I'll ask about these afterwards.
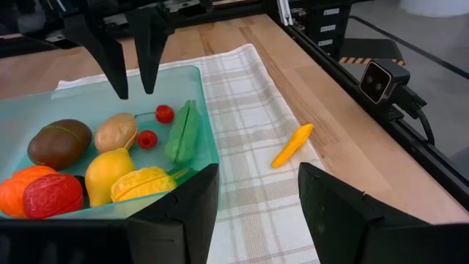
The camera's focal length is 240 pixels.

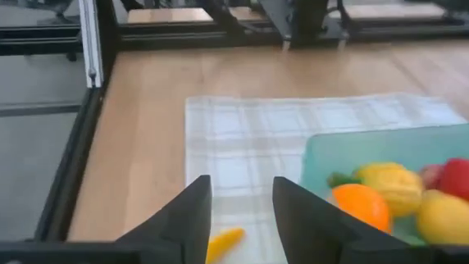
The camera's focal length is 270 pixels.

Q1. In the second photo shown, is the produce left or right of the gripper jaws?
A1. Right

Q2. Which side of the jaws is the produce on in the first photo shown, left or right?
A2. Left

